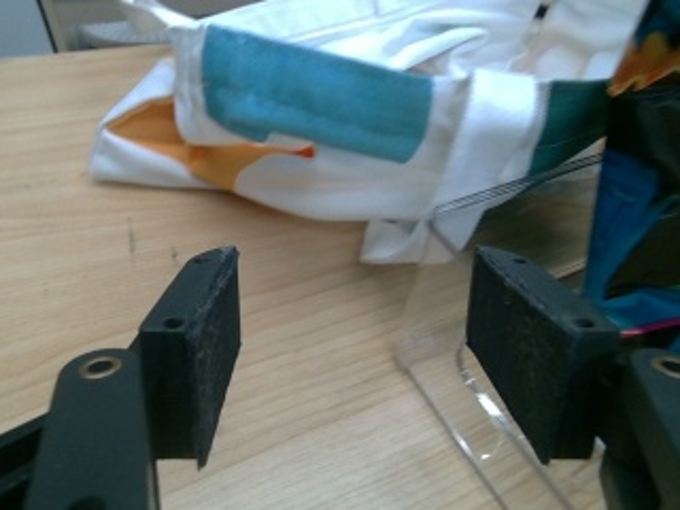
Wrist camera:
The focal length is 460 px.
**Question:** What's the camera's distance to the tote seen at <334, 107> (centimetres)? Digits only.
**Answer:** 17.2

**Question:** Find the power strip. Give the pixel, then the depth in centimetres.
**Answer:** No power strip in view.

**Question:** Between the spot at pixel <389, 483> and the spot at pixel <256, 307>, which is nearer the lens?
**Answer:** spot at pixel <389, 483>

